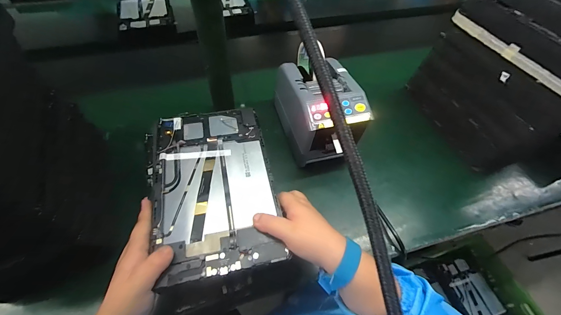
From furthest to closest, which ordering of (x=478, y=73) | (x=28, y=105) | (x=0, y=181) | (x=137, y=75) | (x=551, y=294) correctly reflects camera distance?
1. (x=551, y=294)
2. (x=137, y=75)
3. (x=478, y=73)
4. (x=28, y=105)
5. (x=0, y=181)

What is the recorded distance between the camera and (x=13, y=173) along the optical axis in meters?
0.252

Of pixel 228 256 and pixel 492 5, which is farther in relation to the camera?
pixel 492 5

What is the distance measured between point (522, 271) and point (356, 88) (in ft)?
4.313

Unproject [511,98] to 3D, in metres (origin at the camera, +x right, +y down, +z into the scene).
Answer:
(0.367, -0.093, 0.412)

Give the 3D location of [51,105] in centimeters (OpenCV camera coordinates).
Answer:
(-32.8, -7.5, 37.4)

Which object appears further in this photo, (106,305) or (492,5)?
(492,5)

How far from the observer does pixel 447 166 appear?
527 millimetres

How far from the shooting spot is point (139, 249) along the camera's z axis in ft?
0.938

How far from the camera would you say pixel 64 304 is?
384 millimetres

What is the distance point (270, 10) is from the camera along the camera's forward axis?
1.292 meters

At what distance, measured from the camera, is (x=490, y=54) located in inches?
16.80

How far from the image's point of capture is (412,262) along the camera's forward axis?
3.098ft

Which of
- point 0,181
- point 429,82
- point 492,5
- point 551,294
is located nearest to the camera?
point 0,181

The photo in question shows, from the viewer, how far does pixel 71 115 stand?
0.408 m

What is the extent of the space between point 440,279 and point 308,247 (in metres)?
0.908

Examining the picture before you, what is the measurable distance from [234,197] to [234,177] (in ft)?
0.094

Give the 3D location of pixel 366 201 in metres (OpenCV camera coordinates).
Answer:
(0.029, 0.015, 0.088)

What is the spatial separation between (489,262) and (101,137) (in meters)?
1.247

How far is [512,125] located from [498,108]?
0.035 metres

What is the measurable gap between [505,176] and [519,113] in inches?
6.46

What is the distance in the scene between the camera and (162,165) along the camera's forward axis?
346mm
